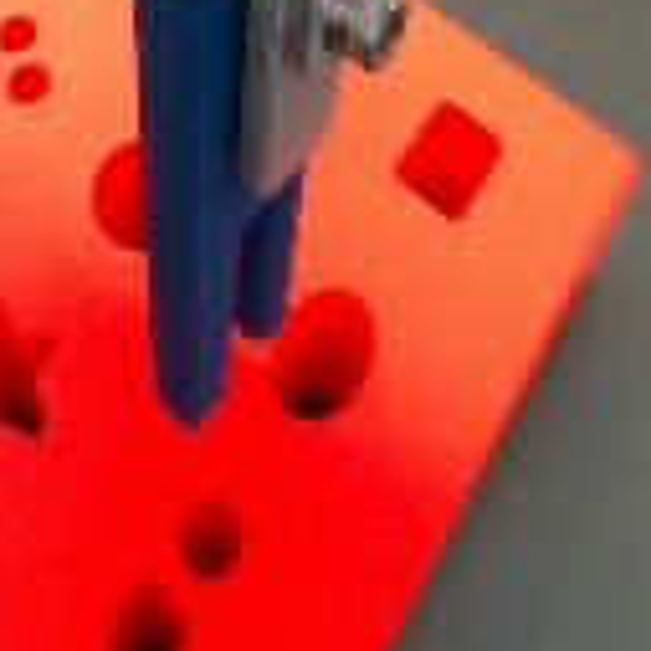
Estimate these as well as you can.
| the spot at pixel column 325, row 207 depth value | 0.261 m |
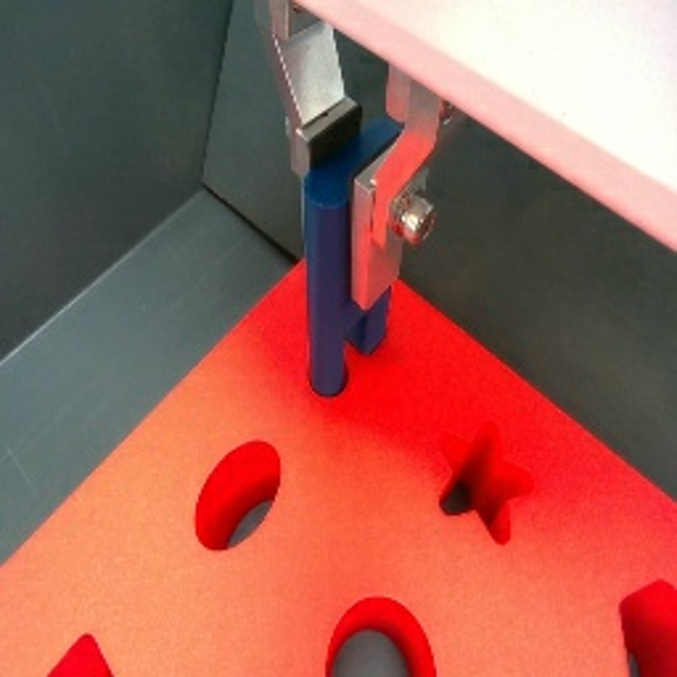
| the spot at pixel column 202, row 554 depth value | 0.149 m |
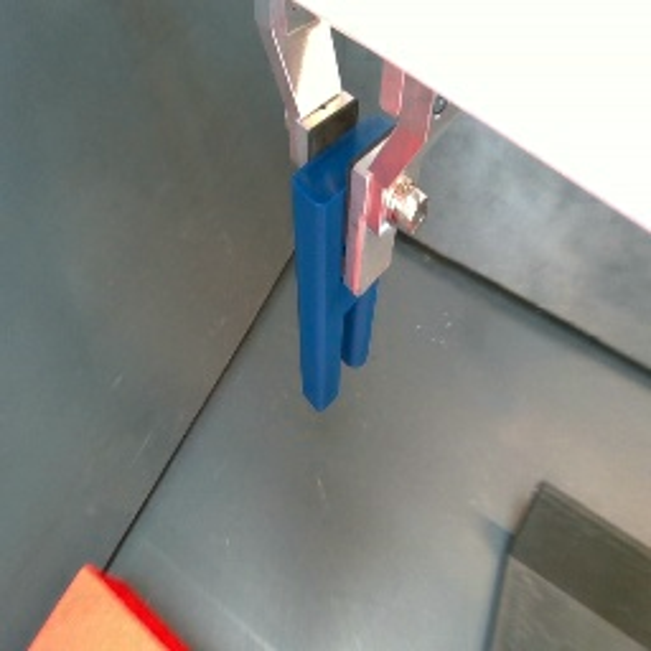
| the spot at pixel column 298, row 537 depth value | 0.247 m |
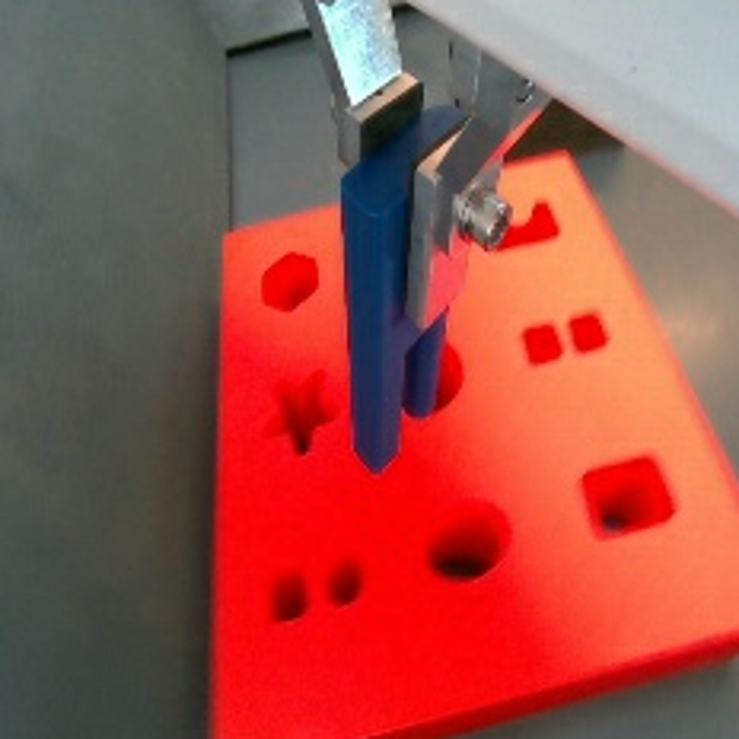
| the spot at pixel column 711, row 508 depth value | 0.213 m |
